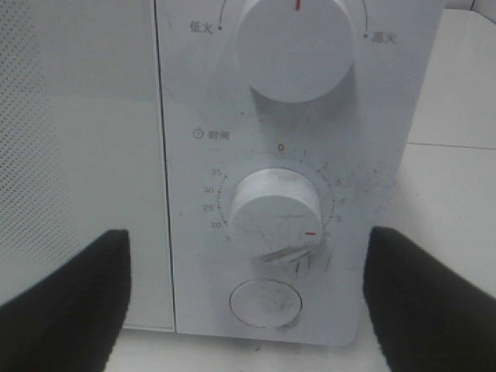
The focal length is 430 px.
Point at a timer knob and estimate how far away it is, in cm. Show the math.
Location: (276, 211)
Edge pixels: (228, 219), (321, 209)
Apparent span = √((321 - 228)² + (219 - 209)²) = 94 px
True span ≈ 3.6 cm
Distance = focal length × true span / apparent span = 430 × 3.6 / 94 = 16.5 cm
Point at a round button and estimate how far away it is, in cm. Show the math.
Location: (266, 305)
Edge pixels: (229, 304), (301, 304)
Apparent span = 301 - 229 = 72 px
True span ≈ 3.6 cm
Distance = focal length × true span / apparent span = 430 × 3.6 / 72 = 21.5 cm
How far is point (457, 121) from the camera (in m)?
0.51
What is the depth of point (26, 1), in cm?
14.8
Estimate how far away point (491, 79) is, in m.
0.62
